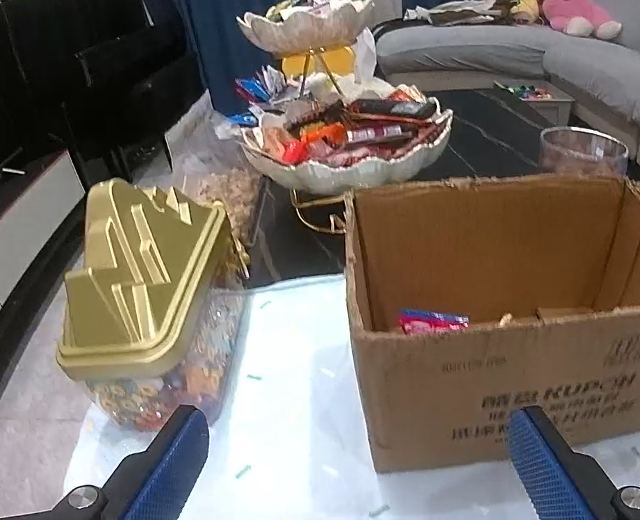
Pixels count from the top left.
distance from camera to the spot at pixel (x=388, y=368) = 20.2 centimeters
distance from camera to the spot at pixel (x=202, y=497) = 28.7 centimeters
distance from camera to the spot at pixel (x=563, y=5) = 173.7 centimeters
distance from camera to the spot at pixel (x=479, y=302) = 36.0 centimeters
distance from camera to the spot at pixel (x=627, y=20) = 151.6 centimeters
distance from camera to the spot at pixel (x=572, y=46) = 145.1 centimeters
